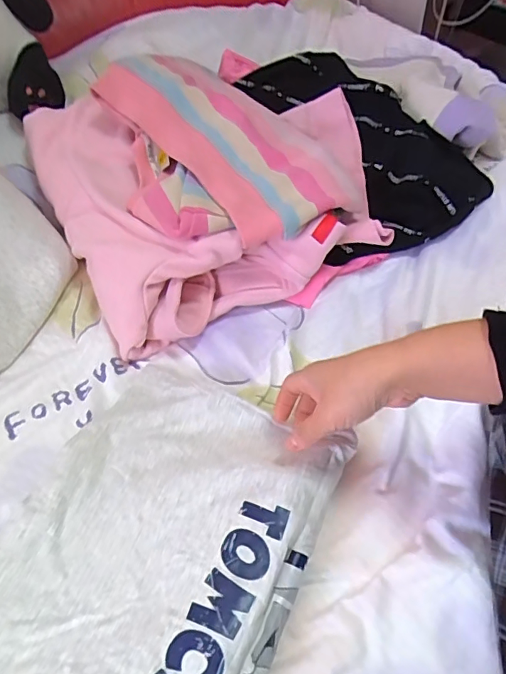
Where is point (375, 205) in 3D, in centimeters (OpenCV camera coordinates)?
(15.8, -17.0, 63.0)

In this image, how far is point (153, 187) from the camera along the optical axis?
55.5cm

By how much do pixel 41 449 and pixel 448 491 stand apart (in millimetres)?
382

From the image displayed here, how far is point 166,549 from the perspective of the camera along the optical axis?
0.383 metres

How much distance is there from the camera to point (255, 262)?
580 millimetres

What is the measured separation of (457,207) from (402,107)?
0.200 m

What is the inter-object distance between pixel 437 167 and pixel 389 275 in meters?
0.151

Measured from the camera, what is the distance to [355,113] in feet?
2.348

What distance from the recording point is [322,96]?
2.259 ft

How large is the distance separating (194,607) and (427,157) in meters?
0.574

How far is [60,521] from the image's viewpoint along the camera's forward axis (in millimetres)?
419

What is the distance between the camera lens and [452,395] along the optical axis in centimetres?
33.5

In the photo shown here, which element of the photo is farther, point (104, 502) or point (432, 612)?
point (104, 502)

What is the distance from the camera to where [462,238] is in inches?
24.41

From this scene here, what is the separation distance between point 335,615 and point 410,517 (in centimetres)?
10.5

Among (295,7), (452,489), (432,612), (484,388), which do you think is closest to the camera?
(484,388)

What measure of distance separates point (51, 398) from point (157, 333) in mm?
131

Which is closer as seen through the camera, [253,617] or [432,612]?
[253,617]

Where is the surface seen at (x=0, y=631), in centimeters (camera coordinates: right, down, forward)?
(-19.0, 22.1, 36.8)

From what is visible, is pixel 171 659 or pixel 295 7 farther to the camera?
pixel 295 7

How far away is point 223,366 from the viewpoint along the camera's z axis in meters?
0.538

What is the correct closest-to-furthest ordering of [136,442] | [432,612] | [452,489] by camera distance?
1. [432,612]
2. [452,489]
3. [136,442]

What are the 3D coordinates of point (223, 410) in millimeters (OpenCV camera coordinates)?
(-29, 72, 481)
